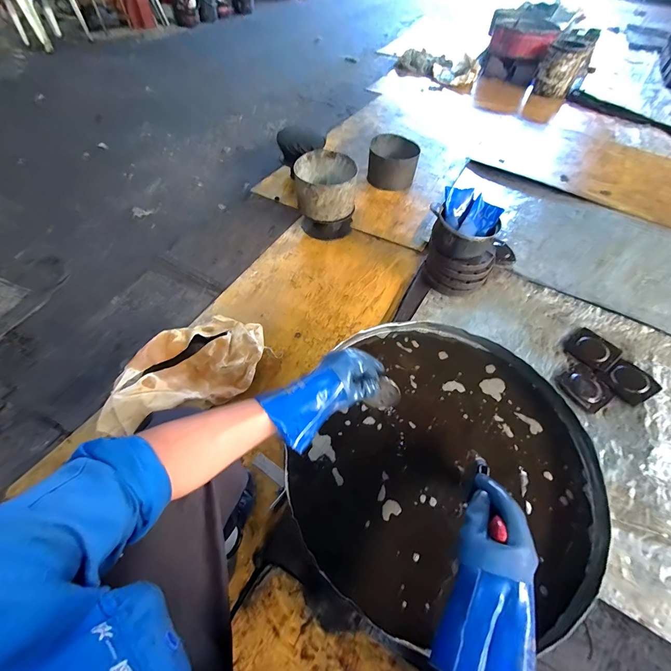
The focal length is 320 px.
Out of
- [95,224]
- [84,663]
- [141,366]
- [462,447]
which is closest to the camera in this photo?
[84,663]

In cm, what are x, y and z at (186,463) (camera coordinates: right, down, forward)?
(-18.7, 16.0, 40.5)

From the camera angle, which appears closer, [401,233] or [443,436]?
[443,436]

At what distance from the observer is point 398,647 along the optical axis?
72.9cm

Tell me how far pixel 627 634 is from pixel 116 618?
1125 millimetres

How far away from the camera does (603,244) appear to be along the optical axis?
5.474 feet

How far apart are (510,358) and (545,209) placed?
5.138 ft

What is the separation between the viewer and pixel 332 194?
4.543 ft

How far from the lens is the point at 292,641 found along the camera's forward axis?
720mm

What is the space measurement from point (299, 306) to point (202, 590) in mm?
1028

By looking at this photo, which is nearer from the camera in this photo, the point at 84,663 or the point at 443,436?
the point at 84,663

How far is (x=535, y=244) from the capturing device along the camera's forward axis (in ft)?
5.364

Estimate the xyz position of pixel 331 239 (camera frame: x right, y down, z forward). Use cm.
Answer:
(-1.9, -47.7, 159.2)

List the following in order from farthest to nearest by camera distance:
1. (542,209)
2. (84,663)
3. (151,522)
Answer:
(542,209), (151,522), (84,663)

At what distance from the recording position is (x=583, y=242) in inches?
65.91

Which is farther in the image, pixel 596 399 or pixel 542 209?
pixel 542 209

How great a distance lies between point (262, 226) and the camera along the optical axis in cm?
160.0

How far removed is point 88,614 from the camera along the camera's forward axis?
0.859 feet

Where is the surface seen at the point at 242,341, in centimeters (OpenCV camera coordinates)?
(-30.9, 2.0, 106.5)

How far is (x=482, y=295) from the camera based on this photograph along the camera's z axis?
4.536 feet

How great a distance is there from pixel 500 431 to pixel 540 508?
141mm

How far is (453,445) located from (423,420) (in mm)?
71

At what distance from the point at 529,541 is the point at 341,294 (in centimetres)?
109.7
